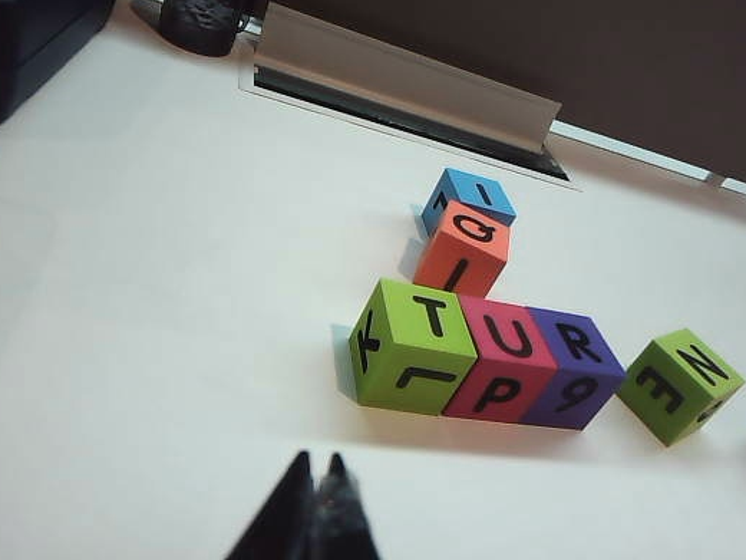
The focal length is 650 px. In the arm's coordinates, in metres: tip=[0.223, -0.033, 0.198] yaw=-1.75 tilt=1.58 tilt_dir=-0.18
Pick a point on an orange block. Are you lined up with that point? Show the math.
Orange block: at (465, 247)
Going straight down, the gripper lands: below the image
Error right in the image ~ 0.112 m
Error up in the image ~ 0.317 m
Image right, in the arm's axes = (cos(yaw), sin(yaw)) = (cos(-1.75), sin(-1.75)) = (-0.178, -0.984)
Image up, in the arm's axes = (-sin(yaw), cos(yaw)) = (0.984, -0.178)
Move = error right * image right + error up * image up = 0.112 * (-0.178, -0.984) + 0.317 * (0.984, -0.178) = (0.292, -0.167) m
Target = tip + move = (0.223, -0.033) + (0.292, -0.167) = (0.515, -0.200) m
Length of the move = sqrt(0.292**2 + (-0.167)**2) = 0.336 m
Lined up (within 0.02 m)? 0.336 >= 0.02, so no
